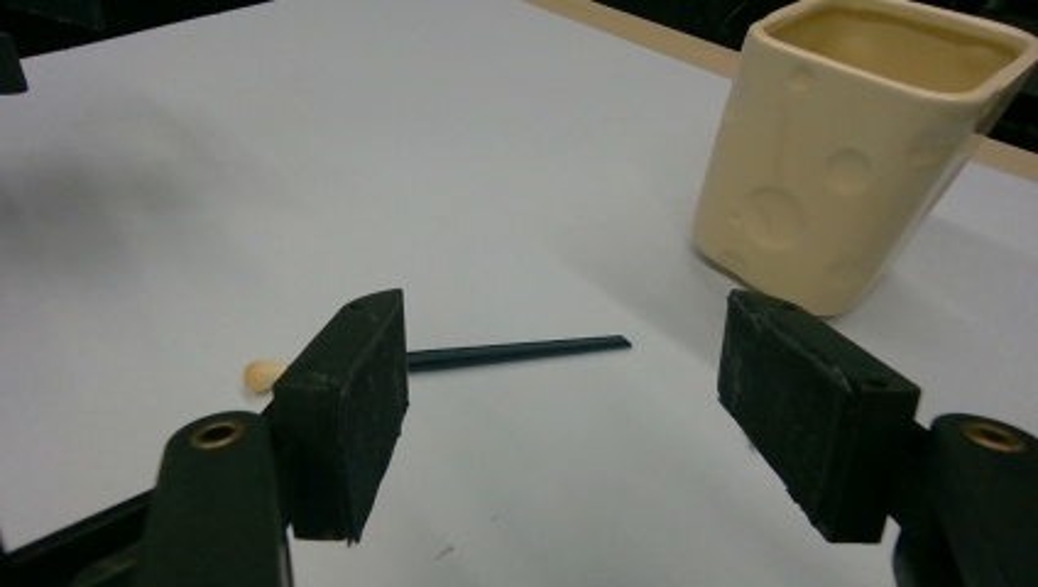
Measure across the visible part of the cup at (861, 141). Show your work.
Actual size ≈ 8.9 cm
Edges: (743, 56), (937, 197)
Size in the image = √((937 - 743)² + (197 - 56)²) = 240 px
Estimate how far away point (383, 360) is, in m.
0.082
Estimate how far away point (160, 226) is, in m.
0.291
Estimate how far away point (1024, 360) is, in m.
0.223
